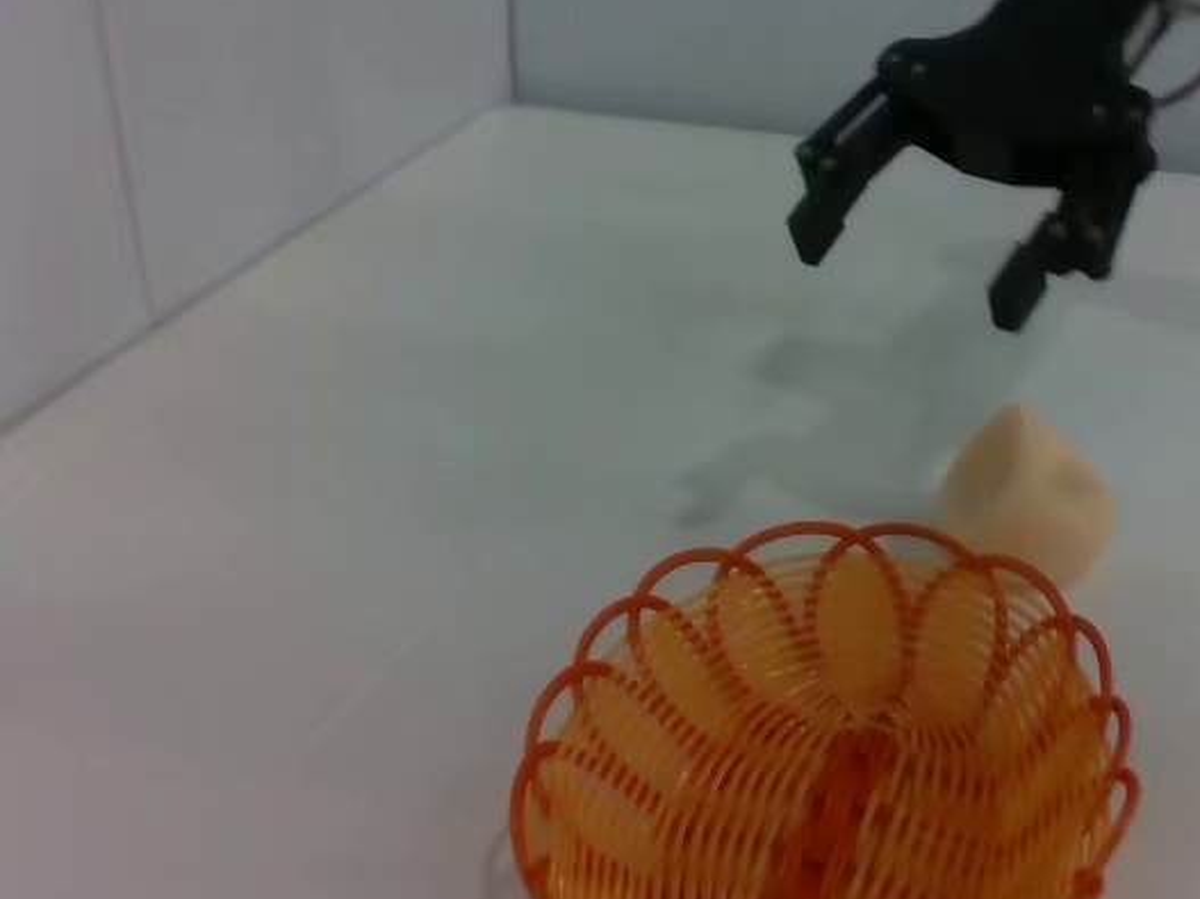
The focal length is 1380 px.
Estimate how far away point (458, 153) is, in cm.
82.0
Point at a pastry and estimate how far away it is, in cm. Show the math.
Pixel: (1030, 490)
Edge pixels: (957, 456), (1110, 532)
Size in pixels = sqrt((1110 - 957)^2 + (532 - 456)^2) = 171 px
Real size ≈ 5.4 cm
Distance = focal length * real size / size in pixels = 1380 * 5.4 / 171 = 43.6 cm
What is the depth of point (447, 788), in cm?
36.8
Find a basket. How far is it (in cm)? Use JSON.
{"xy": [834, 790], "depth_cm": 33.8}
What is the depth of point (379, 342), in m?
0.599
